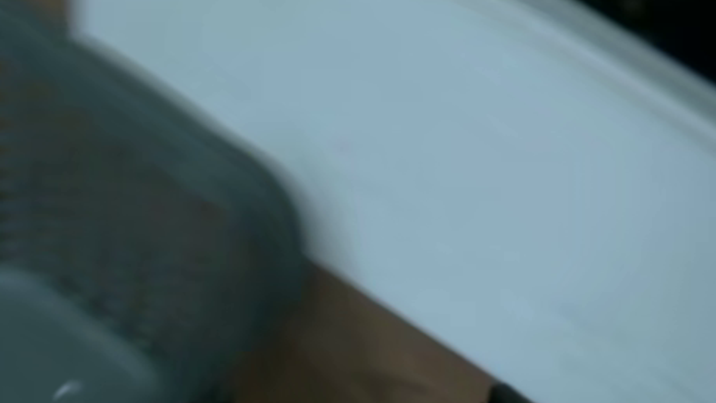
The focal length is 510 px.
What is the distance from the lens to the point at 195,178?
31.4 centimetres

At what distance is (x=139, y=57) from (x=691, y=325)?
2.079 ft

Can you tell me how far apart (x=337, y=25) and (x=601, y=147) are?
0.250 meters

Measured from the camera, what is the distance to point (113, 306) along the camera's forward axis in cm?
43.3

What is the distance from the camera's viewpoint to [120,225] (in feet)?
1.219

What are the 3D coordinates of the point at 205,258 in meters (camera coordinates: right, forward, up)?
(-0.103, 0.338, -0.039)

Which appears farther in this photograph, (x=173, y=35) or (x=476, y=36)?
(x=173, y=35)

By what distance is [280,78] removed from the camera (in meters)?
0.518

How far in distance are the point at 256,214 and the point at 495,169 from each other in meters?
0.257

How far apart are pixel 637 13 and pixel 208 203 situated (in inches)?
14.10

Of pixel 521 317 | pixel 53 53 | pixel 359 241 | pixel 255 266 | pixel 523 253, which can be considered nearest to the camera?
pixel 255 266

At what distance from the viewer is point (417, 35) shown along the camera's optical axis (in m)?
0.438

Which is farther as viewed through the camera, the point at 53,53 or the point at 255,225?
the point at 53,53

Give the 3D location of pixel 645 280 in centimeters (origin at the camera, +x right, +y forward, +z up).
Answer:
(26.5, 46.3, -7.3)

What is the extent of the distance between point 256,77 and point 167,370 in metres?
0.299

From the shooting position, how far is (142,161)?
331mm

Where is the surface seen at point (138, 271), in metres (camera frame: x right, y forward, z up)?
(-0.171, 0.389, -0.054)

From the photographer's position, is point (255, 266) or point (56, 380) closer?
point (255, 266)

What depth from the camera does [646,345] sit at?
19.57 inches

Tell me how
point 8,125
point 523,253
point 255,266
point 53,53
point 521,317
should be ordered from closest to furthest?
point 255,266
point 53,53
point 8,125
point 523,253
point 521,317

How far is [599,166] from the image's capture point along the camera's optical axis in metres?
0.429

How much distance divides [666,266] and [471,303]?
195mm

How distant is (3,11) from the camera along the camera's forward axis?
320 millimetres
